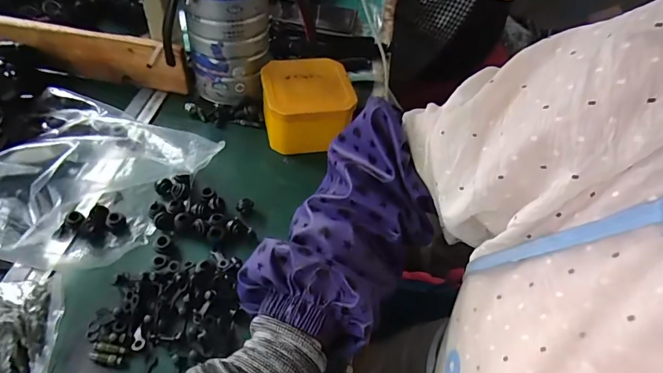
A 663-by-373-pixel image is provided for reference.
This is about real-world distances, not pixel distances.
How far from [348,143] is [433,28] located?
0.725m

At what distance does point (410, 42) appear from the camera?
969mm

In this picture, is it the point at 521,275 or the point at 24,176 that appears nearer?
the point at 521,275

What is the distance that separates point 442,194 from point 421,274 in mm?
387

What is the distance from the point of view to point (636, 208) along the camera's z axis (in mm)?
192

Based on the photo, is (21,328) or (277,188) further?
(277,188)

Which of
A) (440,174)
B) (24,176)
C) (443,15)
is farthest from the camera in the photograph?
(443,15)

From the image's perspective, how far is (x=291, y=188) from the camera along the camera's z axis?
455mm

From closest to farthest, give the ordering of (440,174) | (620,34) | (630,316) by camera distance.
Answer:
1. (630,316)
2. (620,34)
3. (440,174)

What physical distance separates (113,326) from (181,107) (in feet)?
0.949

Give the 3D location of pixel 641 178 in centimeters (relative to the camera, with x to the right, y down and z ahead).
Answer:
(13.7, -0.3, 19.3)

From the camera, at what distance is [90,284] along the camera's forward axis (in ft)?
1.149

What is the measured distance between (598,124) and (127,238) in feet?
1.246

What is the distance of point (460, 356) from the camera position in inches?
10.10

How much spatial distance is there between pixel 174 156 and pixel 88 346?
22.2 centimetres

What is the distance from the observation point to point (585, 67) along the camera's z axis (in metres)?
0.210

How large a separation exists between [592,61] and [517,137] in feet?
0.154

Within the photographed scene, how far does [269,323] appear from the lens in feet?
0.894

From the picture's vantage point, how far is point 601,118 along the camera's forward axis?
0.652ft

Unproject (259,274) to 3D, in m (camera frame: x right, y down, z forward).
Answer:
(-0.050, 0.061, 0.282)

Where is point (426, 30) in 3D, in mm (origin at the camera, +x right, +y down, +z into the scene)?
(211, -348, 959)

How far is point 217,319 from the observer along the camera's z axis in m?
0.342

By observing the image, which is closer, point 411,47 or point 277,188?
point 277,188
